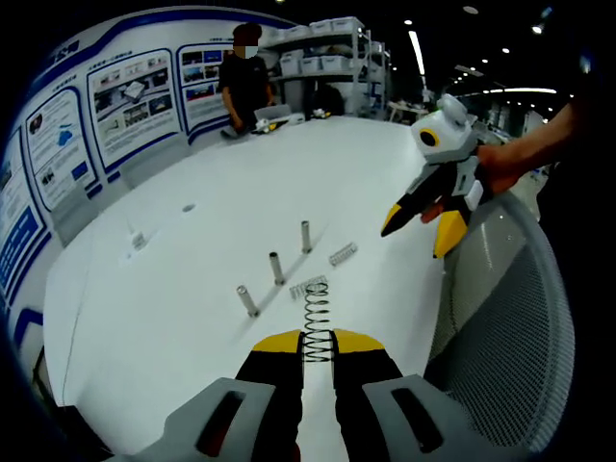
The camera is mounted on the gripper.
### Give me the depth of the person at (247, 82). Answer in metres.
1.176m

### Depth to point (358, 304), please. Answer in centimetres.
25.9cm

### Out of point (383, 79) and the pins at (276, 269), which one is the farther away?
point (383, 79)

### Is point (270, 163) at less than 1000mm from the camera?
yes

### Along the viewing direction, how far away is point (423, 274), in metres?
0.288m

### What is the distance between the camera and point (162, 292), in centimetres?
27.2cm

